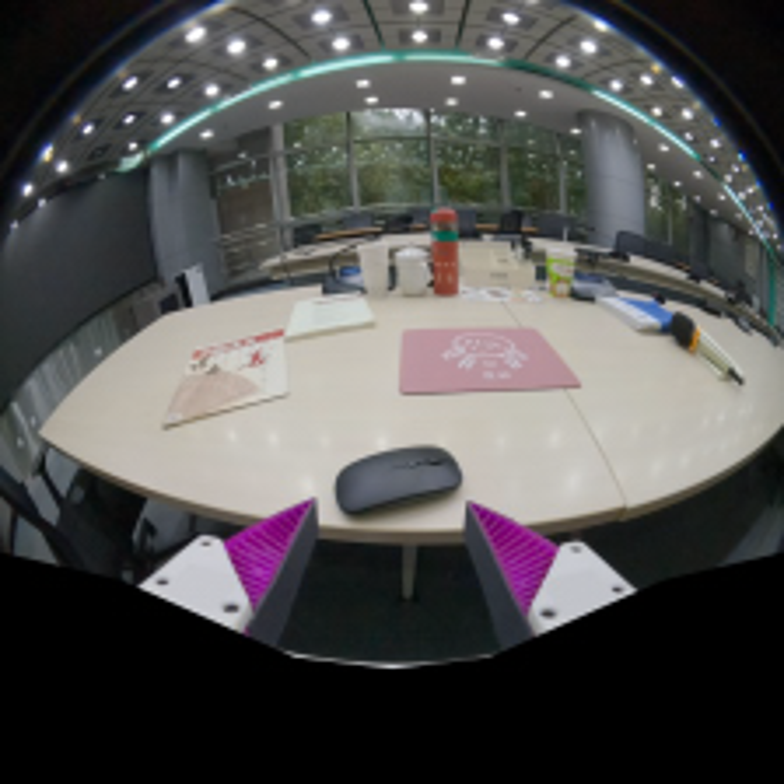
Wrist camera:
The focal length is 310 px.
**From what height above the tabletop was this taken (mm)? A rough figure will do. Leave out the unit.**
220

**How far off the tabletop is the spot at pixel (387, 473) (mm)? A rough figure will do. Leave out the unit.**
20

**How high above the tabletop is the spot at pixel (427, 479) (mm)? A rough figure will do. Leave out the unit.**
19

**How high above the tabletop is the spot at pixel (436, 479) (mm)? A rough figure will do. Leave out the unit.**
19

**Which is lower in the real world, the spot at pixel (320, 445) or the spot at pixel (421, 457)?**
spot at pixel (320, 445)

